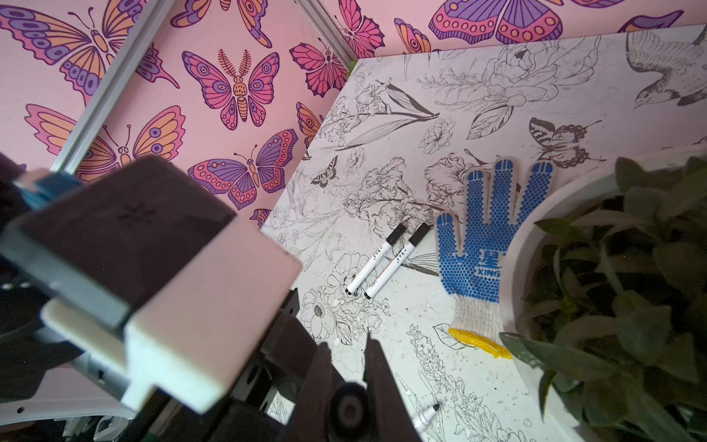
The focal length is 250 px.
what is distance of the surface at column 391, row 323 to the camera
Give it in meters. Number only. 0.349
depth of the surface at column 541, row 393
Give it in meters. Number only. 0.119
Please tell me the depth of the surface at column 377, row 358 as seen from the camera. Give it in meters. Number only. 0.081
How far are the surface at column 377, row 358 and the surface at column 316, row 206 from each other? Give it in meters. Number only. 0.489
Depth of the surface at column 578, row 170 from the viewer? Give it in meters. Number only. 0.278
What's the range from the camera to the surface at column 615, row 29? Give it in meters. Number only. 0.313
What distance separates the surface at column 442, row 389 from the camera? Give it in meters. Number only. 0.284
